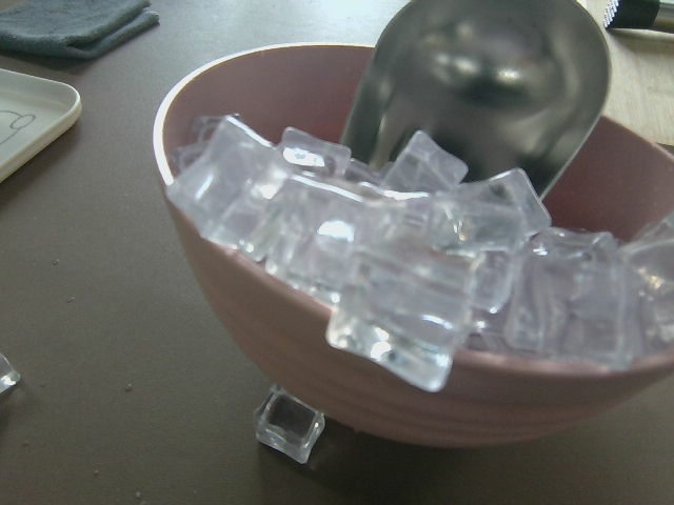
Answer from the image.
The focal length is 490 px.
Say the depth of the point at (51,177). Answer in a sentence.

From where the picture was taken, the point at (51,177) is about 0.311 m away.

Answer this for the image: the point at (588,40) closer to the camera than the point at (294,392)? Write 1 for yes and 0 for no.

0

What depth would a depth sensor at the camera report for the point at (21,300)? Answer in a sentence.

Relative to the camera, the point at (21,300) sits at a depth of 0.249 m.

